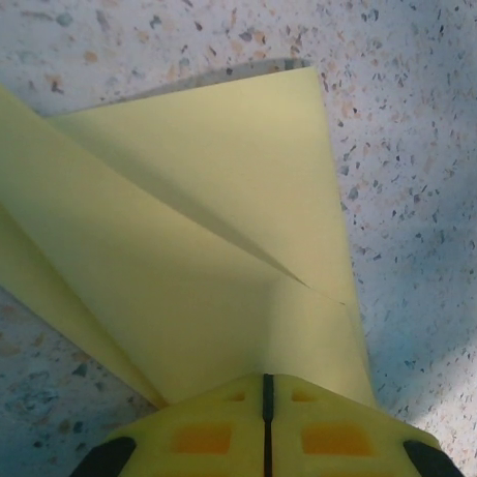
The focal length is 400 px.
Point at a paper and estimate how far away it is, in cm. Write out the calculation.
Pixel: (176, 216)
Edges: (151, 399), (152, 98)
Span in the image = √((152 - 151)² + (399 - 98)²) = 301 px
Real span ≈ 5.6 cm
Depth = focal length × real span / span in the image = 400 × 5.6 / 301 = 7.4 cm
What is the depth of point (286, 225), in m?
0.09
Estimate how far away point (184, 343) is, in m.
0.08
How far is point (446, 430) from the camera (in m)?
0.16
